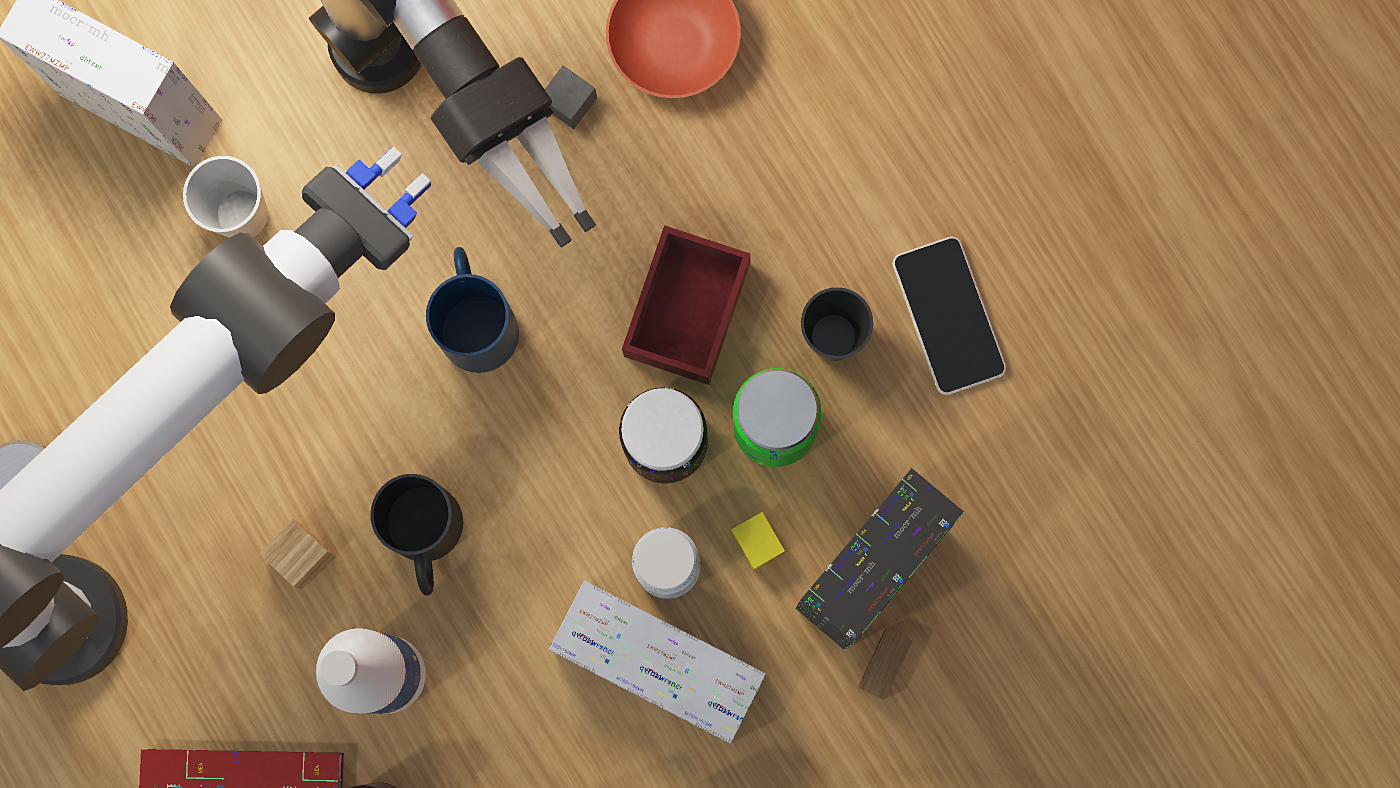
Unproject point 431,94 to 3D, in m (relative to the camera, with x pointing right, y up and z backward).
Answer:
(-0.270, 0.302, -2.473)

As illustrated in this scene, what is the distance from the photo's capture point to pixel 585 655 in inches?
91.51

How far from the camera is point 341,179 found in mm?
2182

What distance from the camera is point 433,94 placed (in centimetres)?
247.3

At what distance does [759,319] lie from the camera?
8.000 feet

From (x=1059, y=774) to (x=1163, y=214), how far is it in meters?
0.56

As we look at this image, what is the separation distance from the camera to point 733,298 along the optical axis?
2.39 meters

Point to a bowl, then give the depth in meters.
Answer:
(673,43), 2.473 meters

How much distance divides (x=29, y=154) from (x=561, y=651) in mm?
743

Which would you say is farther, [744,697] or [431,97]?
[431,97]

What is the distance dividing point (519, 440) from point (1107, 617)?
1.974 feet

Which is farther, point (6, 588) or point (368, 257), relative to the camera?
point (368, 257)

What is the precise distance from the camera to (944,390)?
95.21 inches

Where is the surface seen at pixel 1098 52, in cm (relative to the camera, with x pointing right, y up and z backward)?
(40.1, 34.3, -247.0)

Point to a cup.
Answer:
[836,323]

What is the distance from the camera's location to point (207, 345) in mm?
2081

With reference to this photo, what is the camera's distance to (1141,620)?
2.39 m

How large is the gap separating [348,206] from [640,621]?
0.48 metres
